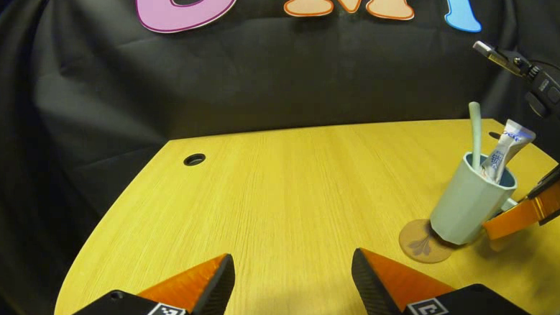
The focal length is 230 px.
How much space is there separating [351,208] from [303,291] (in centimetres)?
15.1

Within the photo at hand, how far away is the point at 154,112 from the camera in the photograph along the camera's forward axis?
522 mm

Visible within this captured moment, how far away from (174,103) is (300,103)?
315 mm

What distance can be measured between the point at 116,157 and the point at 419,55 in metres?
0.925

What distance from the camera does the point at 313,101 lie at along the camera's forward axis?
0.542 meters

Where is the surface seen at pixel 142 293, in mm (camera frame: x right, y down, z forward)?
(-70, 76, 80)

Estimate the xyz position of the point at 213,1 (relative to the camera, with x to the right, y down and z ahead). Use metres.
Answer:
(-0.152, -0.388, 0.382)

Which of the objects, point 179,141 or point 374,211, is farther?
point 179,141

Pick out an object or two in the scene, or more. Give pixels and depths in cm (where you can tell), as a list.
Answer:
- yellow wood-grain desktop [292, 197]: 34.3 cm
- pale mint-green faceted plastic cup [469, 201]: 17.9 cm
- round brown cork coaster [418, 243]: 23.0 cm
- pale green toothbrush [476, 129]
- white toothpaste tube [505, 148]

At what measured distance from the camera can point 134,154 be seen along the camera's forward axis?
576 mm

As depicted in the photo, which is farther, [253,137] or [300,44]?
[253,137]

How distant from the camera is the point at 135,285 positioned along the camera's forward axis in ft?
0.697

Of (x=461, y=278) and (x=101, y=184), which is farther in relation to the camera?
(x=101, y=184)

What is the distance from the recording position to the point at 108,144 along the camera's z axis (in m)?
0.548

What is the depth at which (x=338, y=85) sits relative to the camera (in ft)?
1.712

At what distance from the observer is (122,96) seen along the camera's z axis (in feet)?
1.577

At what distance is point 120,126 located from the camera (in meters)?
0.525

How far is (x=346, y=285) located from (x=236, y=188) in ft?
0.821
